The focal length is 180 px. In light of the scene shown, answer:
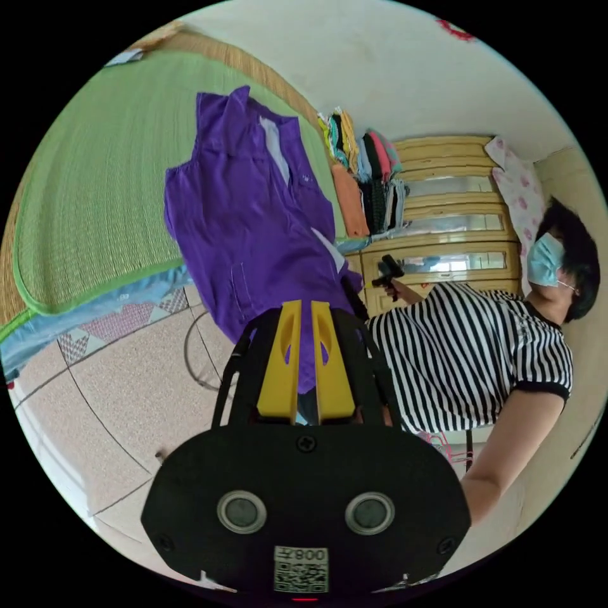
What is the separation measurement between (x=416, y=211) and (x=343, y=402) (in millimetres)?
2006

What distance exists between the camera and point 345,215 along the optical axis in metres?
0.916

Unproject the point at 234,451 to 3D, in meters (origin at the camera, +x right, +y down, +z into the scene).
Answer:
(-0.023, 0.044, 0.044)

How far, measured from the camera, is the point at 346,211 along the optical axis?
2.999ft

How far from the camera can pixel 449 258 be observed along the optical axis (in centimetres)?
144.6

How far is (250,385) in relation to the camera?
0.071 meters

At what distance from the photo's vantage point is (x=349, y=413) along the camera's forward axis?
6.3 cm

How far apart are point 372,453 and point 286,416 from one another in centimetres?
3.4

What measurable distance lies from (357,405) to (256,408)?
0.133ft

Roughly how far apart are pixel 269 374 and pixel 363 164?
63.96 inches

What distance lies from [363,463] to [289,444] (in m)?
0.024

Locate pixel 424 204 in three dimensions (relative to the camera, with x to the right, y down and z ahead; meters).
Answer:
(1.164, -1.052, 1.350)

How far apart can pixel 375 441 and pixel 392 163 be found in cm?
174.4

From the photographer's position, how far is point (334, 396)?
0.069 meters

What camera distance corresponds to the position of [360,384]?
72mm

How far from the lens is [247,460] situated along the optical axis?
0.042m

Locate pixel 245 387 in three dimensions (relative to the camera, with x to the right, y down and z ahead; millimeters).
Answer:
(-26, 33, 70)

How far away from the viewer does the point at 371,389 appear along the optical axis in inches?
2.75
